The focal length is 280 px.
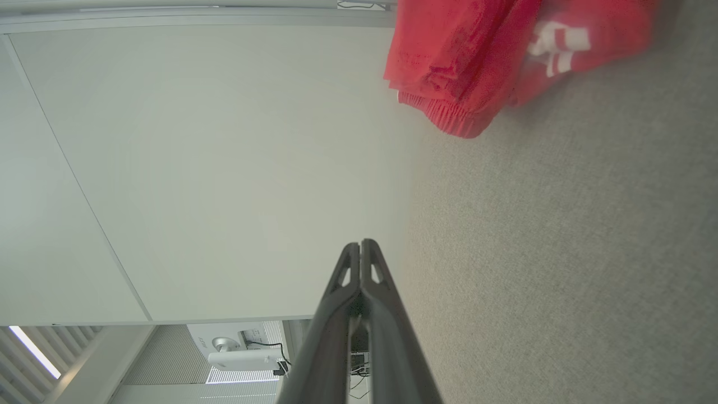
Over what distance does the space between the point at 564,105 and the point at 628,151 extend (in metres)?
0.047

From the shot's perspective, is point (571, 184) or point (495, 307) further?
point (495, 307)

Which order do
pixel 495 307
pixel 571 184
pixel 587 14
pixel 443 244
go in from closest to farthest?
pixel 587 14
pixel 571 184
pixel 495 307
pixel 443 244

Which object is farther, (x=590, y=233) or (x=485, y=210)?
(x=485, y=210)

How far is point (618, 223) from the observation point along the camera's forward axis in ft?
0.427

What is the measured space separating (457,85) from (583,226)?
10.4 cm

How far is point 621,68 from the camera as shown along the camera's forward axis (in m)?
0.124

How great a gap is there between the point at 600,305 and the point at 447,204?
181mm

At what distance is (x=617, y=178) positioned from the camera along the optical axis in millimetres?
129

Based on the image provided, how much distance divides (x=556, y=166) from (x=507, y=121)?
0.185ft

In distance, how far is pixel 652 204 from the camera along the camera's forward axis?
0.379 feet

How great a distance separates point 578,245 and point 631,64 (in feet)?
0.298

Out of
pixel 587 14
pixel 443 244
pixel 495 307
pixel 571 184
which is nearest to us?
pixel 587 14

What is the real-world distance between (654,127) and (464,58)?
8.9cm

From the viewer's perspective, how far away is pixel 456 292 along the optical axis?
0.298m

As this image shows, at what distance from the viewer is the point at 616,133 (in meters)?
0.128

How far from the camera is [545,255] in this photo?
0.173m

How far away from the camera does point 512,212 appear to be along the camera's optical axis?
200 mm

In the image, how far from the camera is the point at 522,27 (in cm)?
13.7

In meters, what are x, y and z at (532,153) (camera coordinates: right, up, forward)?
(0.114, 0.046, 0.179)

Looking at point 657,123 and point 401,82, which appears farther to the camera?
point 401,82

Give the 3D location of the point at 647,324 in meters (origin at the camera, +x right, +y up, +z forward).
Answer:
(0.133, -0.046, 0.121)

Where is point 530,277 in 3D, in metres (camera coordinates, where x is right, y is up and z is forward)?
(0.117, -0.037, 0.187)
